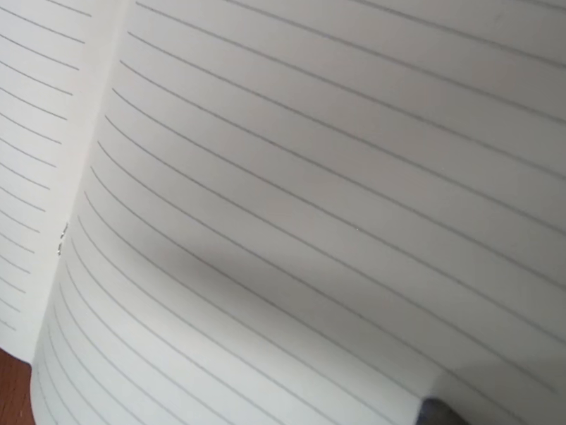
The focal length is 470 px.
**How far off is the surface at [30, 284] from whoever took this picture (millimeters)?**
around 163 millimeters

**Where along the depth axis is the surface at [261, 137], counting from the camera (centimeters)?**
around 11.6 centimeters

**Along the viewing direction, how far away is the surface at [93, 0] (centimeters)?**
around 13.5 centimeters

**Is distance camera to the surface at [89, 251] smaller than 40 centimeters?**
yes

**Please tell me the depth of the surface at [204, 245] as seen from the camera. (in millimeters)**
around 126 millimeters

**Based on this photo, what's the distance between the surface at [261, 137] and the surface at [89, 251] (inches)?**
around 2.8 inches

